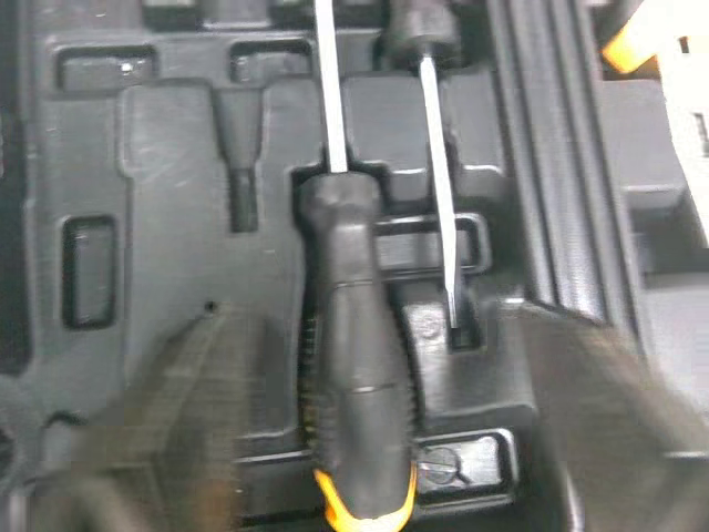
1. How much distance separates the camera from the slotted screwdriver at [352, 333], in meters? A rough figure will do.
~0.10 m
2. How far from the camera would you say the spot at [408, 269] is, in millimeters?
~117 mm
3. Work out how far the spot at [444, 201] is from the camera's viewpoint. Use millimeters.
~117 mm
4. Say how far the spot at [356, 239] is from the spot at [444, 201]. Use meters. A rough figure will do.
~0.03 m
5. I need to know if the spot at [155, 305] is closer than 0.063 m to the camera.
no
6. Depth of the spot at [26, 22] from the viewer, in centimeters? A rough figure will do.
~12 cm
